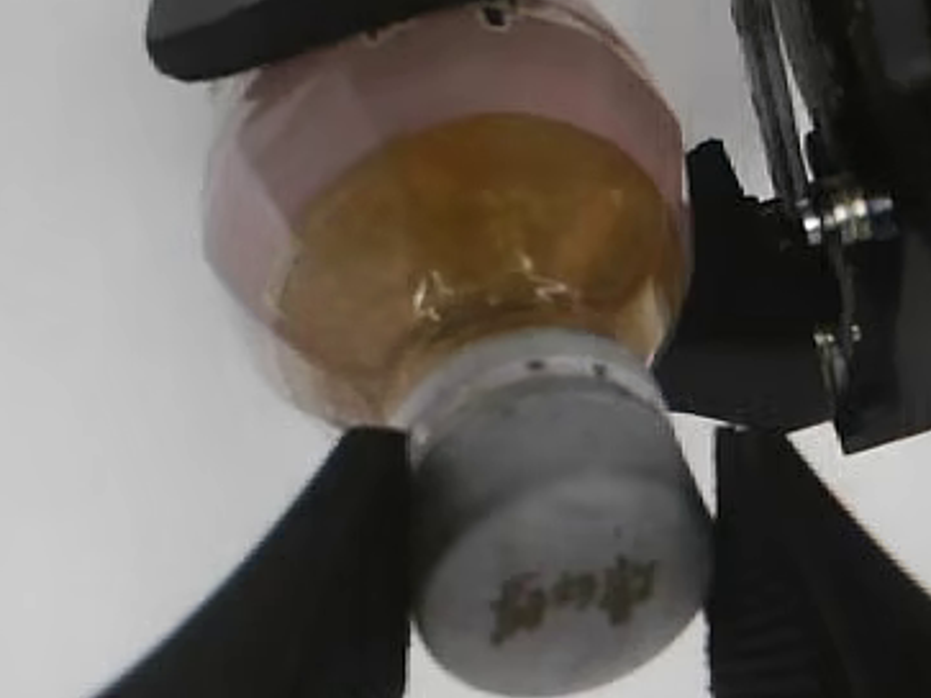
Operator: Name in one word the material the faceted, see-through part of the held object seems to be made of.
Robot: Glass
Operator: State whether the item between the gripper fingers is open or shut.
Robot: It is shut, with its cap on.
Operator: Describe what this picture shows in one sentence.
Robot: Black gripper fingers are around the grey cap of a rounded, faceted bottle with amber and pinkish colouring, against a plain white background.
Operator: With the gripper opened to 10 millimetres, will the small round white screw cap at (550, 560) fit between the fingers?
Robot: no
